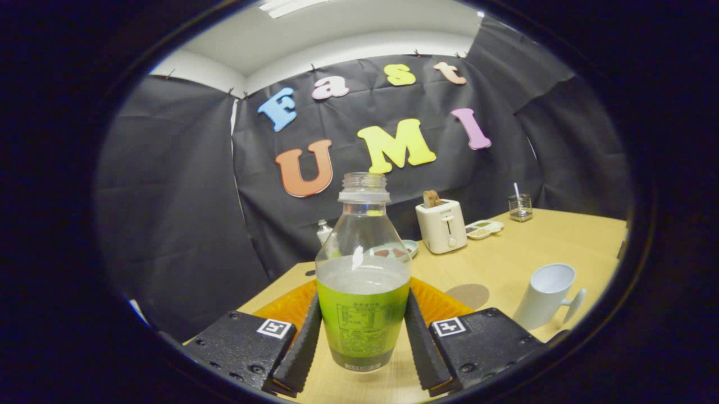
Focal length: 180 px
The estimated depth of the orange coaster @ 286,306 from the camera is 9.2 cm.
The real-world distance between the orange coaster @ 286,306 and the uncapped bottle @ 362,292 is approximately 5.4 cm.
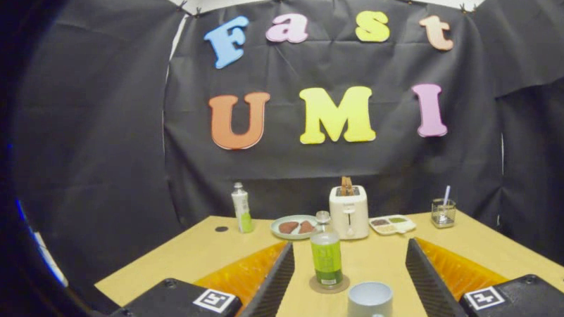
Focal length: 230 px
The estimated depth of the bottle @ 324,247 from the camera is 41.6 cm.
The real-world distance between the cup @ 370,307 and the small divided tray @ 392,224 is approximately 53.3 cm.
